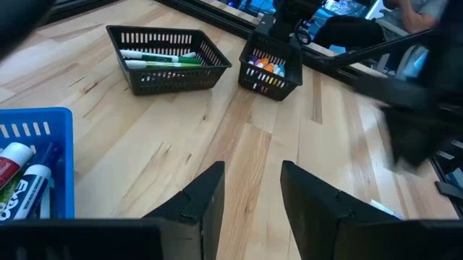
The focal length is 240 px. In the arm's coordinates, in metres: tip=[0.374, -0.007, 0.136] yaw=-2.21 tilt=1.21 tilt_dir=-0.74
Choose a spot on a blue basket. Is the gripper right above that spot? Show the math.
Blue basket: pixel (47, 122)
Spot straight below the gripper: below the image
Gap right in the image ≈ -0.159 m
Gap up in the image ≈ 0.091 m
Image right, in the arm's axes = (cos(yaw), sin(yaw)) = (cos(-2.21), sin(-2.21)) = (-0.597, -0.803)
Image up, in the arm's axes = (-sin(yaw), cos(yaw)) = (0.803, -0.597)
Move = gap right × image right + gap up × image up = -0.159 × (-0.597, -0.803) + 0.091 × (0.803, -0.597) = (0.168, 0.073) m
Goal = tip + move = (0.374, -0.007) + (0.168, 0.073) = (0.542, 0.066) m
Distance to move = √(0.168² + 0.073²) = 0.183 m
Lined up (within 0.02 m)? 0.183 ≥ 0.02, so no
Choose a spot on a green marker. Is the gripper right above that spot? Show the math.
Green marker: pixel (145, 56)
Spot straight below the gripper: below the image
Gap right in the image ≈ -0.121 m
Gap up in the image ≈ 0.267 m
Image right, in the arm's axes = (cos(yaw), sin(yaw)) = (cos(-2.21), sin(-2.21)) = (-0.597, -0.803)
Image up, in the arm's axes = (-sin(yaw), cos(yaw)) = (0.803, -0.597)
Move = gap right × image right + gap up × image up = -0.121 × (-0.597, -0.803) + 0.267 × (0.803, -0.597) = (0.287, -0.062) m
Goal = tip + move = (0.374, -0.007) + (0.287, -0.062) = (0.661, -0.069) m
Distance to move = √(0.287² + (-0.062)²) = 0.294 m
Lined up (within 0.02 m)? 0.294 ≥ 0.02, so no
